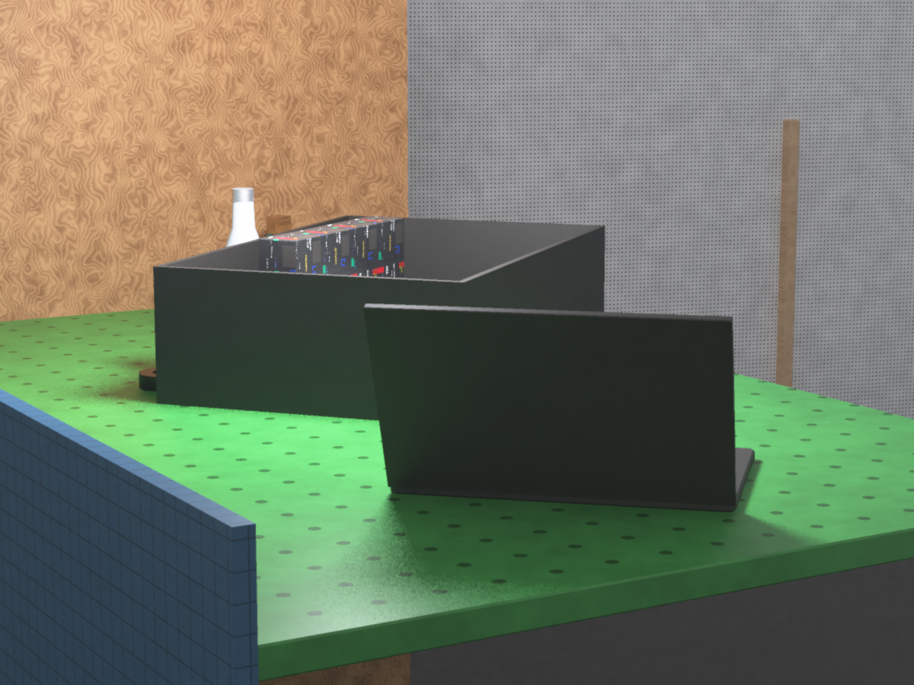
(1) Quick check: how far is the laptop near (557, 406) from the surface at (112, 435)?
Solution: ~0.61 metres
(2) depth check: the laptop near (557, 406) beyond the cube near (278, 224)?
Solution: No.
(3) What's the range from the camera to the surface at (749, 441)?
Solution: About 2.27 metres from the camera.
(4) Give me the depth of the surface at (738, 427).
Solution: Depth: 2.34 metres.
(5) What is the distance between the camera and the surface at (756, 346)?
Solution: The surface at (756, 346) sits about 5.45 metres away.
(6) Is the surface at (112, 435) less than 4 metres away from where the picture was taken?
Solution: Yes.
